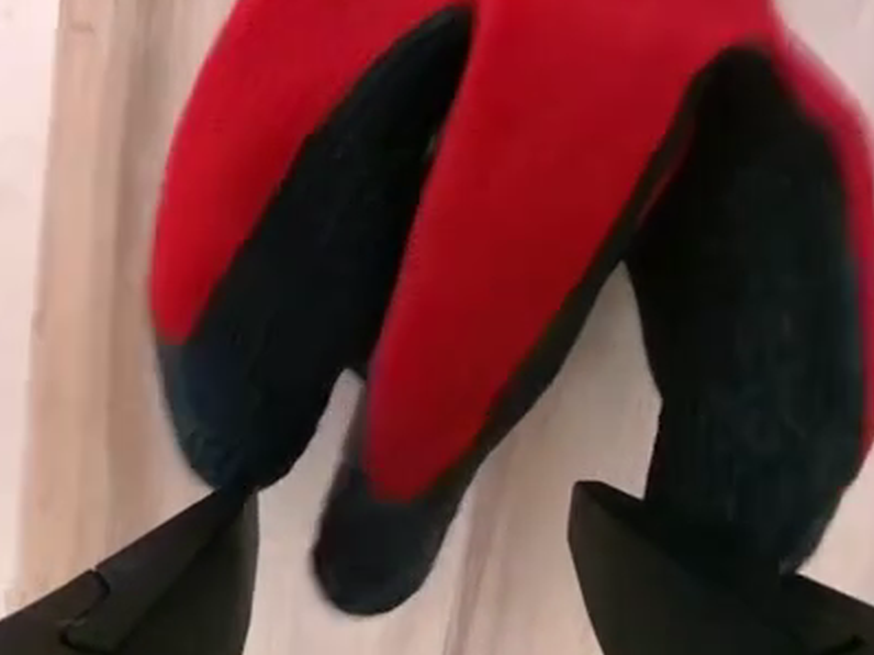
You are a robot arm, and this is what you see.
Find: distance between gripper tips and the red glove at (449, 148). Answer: approx. 5.7 cm
